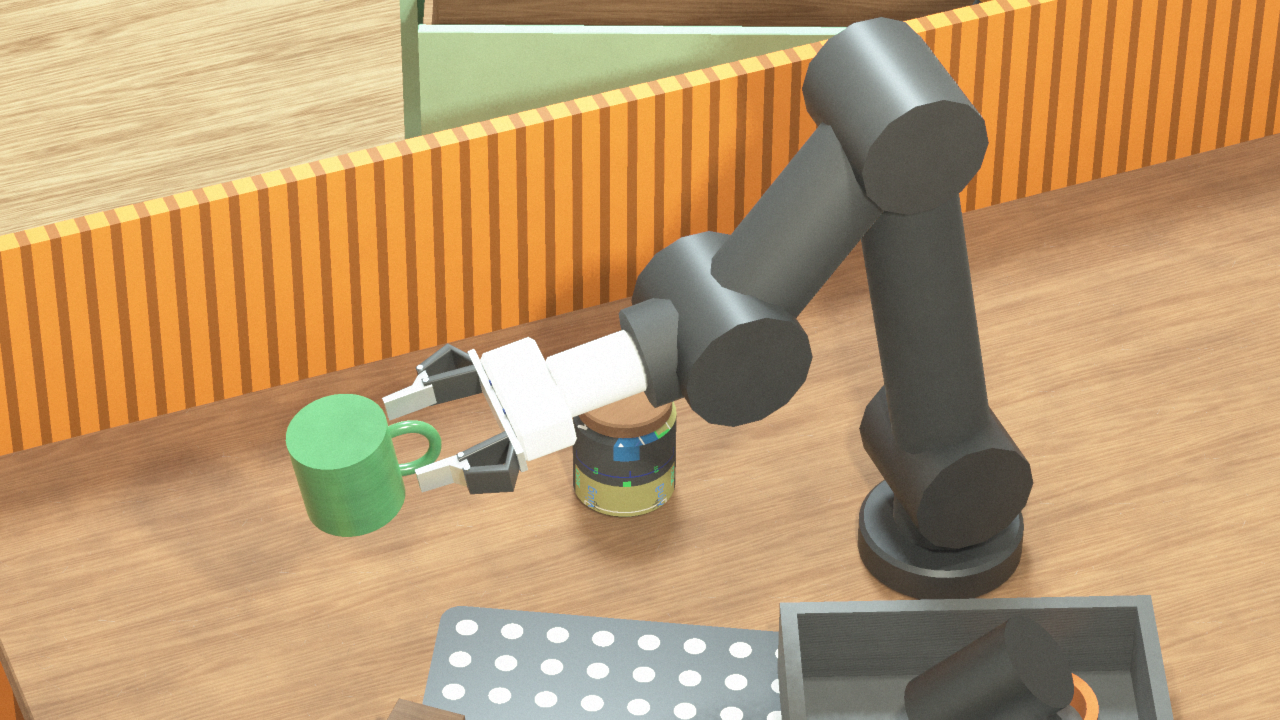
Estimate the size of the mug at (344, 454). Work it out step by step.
Physical size ≈ 10.5 cm
Edges: (294, 418), (404, 498)
Size in the image = √((404 - 294)² + (498 - 418)²) = 136 px
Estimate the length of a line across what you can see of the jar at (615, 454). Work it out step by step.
Physical size ≈ 8.6 cm
Edges: (573, 454), (675, 454)
Size in the image = 675 - 573 = 102 px
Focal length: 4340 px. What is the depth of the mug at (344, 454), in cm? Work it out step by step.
Distance = focal length · physical size / size in the image = 4340 · 10.5 / 136 = 335.1 cm
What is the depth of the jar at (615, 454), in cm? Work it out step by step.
Distance = focal length · physical size / size in the image = 4340 · 8.6 / 102 = 365.9 cm
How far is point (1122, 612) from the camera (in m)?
3.494
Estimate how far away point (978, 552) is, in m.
3.597
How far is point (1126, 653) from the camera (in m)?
3.524
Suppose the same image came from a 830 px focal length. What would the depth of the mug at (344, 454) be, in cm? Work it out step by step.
Distance = focal length · physical size / size in the image = 830 · 10.5 / 136 = 64.1 cm
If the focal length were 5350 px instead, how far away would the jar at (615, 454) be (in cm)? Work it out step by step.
Distance = focal length · physical size / size in the image = 5350 · 8.6 / 102 = 451.1 cm
